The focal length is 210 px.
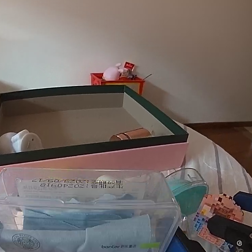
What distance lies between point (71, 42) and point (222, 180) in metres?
1.313

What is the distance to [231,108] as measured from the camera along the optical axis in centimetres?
241.6

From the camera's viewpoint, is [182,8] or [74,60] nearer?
[74,60]

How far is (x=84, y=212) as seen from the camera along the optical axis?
0.077 meters

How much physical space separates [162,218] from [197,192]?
0.502 ft

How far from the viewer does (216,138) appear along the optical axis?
220.7 cm

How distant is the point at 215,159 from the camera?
36.0cm

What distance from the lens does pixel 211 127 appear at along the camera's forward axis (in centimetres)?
238.8

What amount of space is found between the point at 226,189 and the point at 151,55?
150.9 cm

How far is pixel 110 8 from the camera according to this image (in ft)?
4.399

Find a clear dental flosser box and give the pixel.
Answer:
(81,222)

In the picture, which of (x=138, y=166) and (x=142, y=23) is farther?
(x=142, y=23)

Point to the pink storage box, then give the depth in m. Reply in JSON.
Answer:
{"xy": [83, 162], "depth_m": 0.241}

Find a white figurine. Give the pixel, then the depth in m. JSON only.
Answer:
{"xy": [18, 141], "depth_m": 0.231}

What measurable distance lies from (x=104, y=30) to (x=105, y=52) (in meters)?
0.162

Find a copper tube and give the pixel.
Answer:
[131,135]

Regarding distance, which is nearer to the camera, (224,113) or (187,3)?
(187,3)

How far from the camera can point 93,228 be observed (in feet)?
0.262

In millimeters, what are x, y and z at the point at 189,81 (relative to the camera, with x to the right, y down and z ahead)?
(619, -434, 1930)

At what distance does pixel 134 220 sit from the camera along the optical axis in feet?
0.269

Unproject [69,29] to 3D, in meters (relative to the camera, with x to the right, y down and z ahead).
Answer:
(-0.341, -0.667, 1.277)
